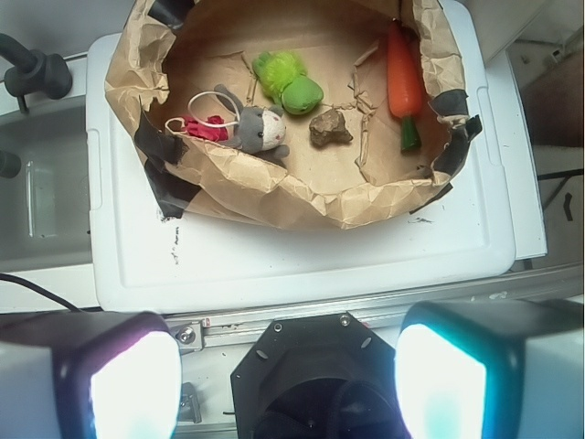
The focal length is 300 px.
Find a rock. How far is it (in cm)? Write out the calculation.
Pixel: (329, 127)
Edge pixels: (311, 139), (345, 123)
Size in the image = sqrt((345 - 311)^2 + (139 - 123)^2) = 38 px
True size ≈ 3.4 cm
Distance = focal length * true size / size in the image = 300 * 3.4 / 38 = 26.8 cm
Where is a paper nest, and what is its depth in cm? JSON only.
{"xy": [274, 188], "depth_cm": 17.7}
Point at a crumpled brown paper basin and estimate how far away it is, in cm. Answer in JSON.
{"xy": [302, 197], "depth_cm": 17.4}
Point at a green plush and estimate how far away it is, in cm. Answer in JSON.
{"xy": [290, 82], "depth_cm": 28.1}
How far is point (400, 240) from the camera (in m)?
0.28
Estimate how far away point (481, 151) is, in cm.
28.4
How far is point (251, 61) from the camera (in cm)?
30.2
